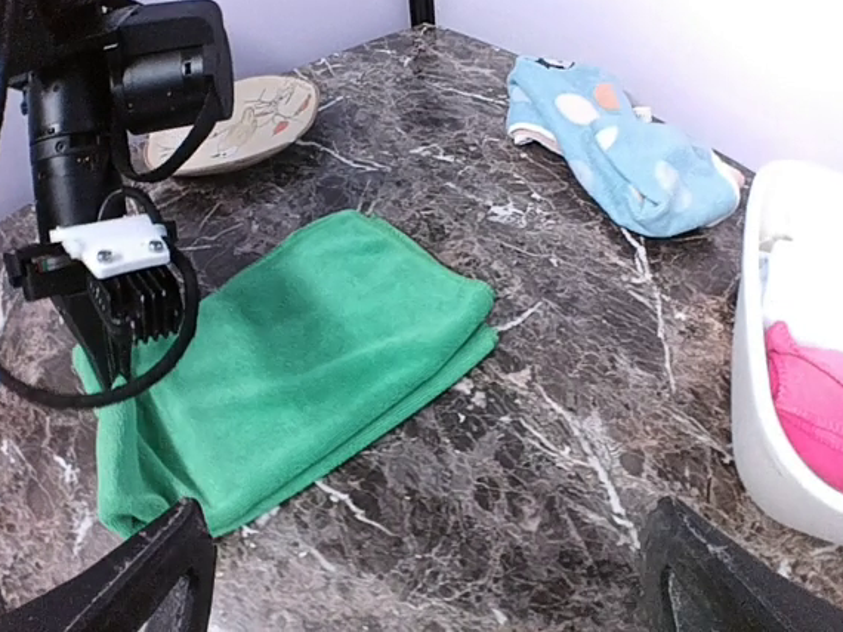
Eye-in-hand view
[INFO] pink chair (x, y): Not found.
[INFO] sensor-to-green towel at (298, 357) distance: 297 millimetres.
